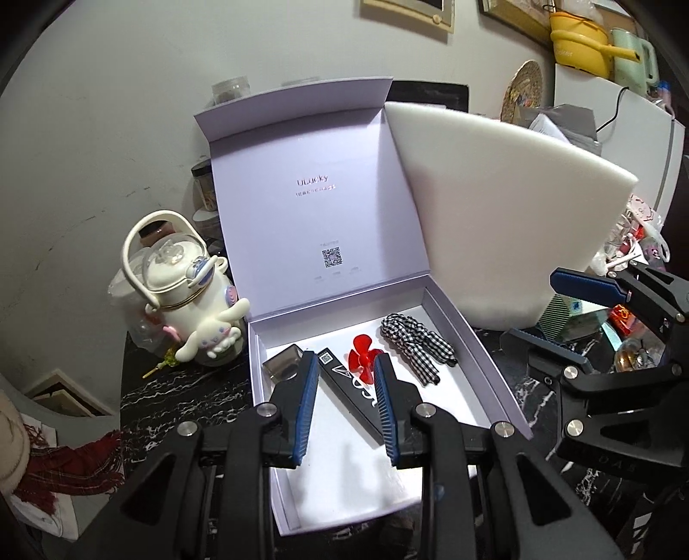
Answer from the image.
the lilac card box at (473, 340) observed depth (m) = 0.243
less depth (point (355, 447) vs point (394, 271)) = point (355, 447)
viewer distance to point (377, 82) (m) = 0.231
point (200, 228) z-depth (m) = 0.385
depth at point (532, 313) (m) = 0.280
